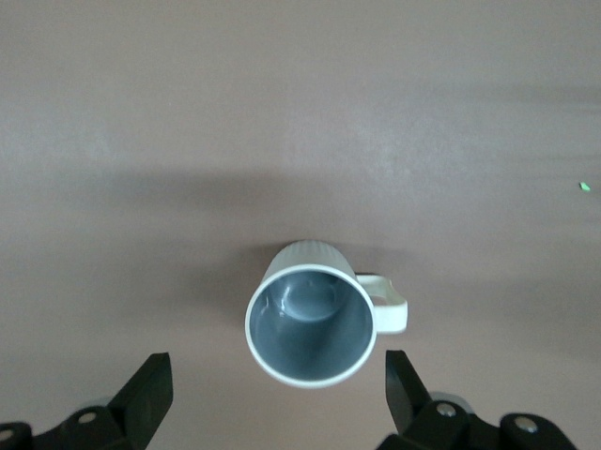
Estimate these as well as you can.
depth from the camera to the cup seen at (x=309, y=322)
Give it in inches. 12.6 in
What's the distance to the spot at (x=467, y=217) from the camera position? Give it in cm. 30.7 cm
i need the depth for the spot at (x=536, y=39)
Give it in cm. 28.4 cm
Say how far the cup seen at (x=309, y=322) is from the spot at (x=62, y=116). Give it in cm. 27.6 cm
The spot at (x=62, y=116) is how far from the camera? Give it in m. 0.306 m
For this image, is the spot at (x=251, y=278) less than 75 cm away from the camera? yes
